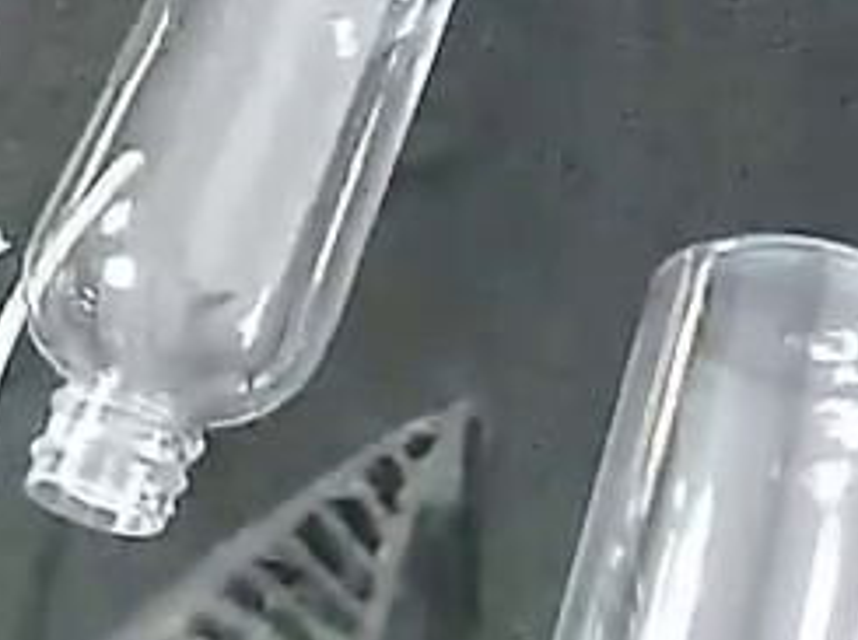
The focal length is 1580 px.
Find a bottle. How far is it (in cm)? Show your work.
Position in the image: (197, 246)
Opposite edges: (103, 99), (368, 226)
Size in the image = √((368 − 103)² + (226 − 99)²) = 294 px
Actual size ≈ 4.0 cm
Depth = focal length × actual size / size in the image = 1580 × 4.0 / 294 = 21.5 cm
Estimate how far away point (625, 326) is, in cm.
21.5
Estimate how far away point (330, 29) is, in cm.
21.9
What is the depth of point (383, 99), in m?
0.221
